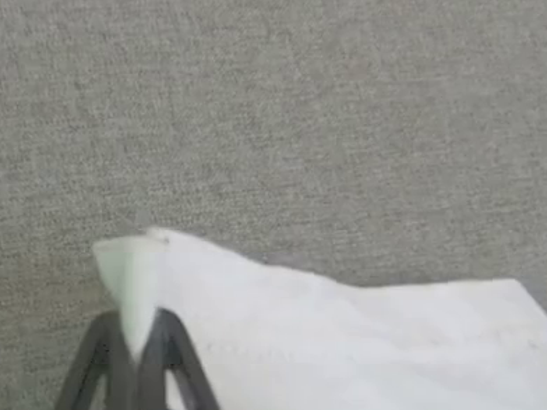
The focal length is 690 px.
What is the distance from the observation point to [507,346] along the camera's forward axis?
0.593 feet

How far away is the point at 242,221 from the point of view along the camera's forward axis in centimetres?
16.1

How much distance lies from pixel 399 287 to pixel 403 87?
0.052 metres

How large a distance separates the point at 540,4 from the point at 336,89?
0.072m

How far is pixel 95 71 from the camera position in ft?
0.515

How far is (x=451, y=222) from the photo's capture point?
184mm

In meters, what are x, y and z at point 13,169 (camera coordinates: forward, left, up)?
(0.143, 0.056, 0.009)

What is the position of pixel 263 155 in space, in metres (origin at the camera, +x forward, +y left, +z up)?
(0.168, 0.003, 0.012)

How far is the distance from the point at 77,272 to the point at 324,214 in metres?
0.061

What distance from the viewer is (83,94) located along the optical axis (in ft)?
0.506

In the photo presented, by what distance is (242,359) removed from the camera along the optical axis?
0.477 ft

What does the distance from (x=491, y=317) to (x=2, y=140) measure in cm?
12.5

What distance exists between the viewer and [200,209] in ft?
0.518

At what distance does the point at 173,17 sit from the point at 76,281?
0.069 m

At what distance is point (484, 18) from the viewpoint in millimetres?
206

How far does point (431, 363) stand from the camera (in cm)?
16.9

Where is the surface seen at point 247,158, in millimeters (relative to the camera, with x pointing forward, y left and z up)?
(166, 7, 11)
